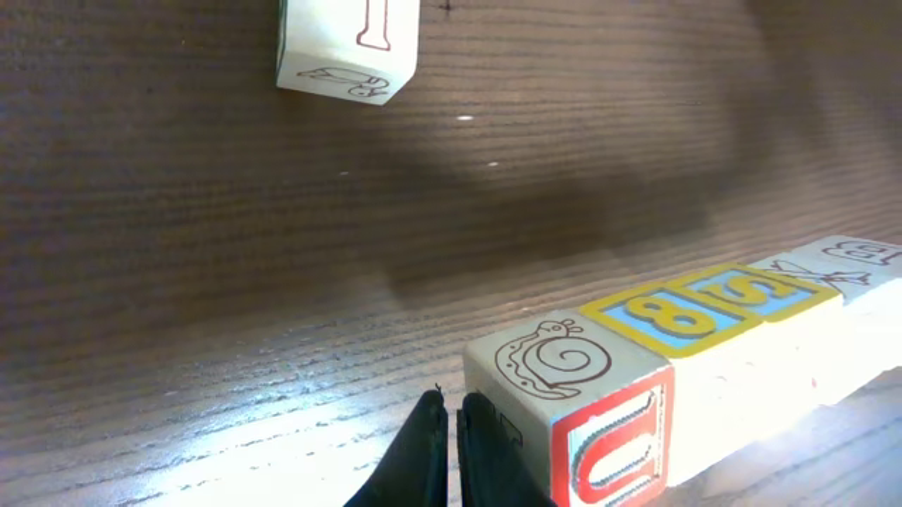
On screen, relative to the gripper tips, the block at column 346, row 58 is higher.
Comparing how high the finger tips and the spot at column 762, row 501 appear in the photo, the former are higher.
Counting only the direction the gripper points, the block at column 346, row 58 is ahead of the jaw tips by 0.045 metres.
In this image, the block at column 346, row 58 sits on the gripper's left.
